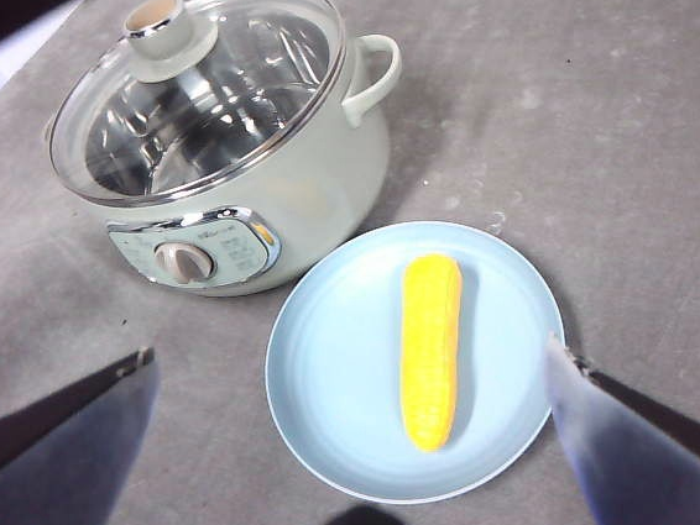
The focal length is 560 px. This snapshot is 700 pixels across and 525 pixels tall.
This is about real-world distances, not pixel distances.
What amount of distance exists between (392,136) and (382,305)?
188 millimetres

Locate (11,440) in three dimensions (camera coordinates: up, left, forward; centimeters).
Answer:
(-2.7, 5.1, 8.5)

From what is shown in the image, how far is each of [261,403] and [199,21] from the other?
28.7 cm

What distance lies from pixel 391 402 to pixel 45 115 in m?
0.65

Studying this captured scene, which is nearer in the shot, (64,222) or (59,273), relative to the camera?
(59,273)

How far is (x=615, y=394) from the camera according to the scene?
10.7 centimetres

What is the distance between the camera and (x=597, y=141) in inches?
17.65

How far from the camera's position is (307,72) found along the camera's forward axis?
1.531 ft

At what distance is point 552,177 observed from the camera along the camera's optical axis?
44.3 centimetres

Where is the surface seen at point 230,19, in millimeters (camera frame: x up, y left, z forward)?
(209, 102, 479)

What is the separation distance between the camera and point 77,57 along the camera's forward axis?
2.715 ft

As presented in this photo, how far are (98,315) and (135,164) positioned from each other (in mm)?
144

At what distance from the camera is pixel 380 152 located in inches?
17.50

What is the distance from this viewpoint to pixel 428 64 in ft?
1.87

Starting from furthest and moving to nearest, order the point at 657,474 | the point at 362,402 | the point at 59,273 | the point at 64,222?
the point at 64,222 > the point at 59,273 > the point at 362,402 > the point at 657,474

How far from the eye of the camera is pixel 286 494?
36.2 cm

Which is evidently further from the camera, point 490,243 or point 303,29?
point 303,29

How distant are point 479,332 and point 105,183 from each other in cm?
29.6

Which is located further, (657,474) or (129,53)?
(129,53)

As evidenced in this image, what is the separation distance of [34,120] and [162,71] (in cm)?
45.0

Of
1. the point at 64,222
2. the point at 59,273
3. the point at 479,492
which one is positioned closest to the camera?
the point at 479,492

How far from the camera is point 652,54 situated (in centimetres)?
48.2

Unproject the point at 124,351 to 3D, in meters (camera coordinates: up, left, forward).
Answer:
(-0.075, 0.189, 0.473)
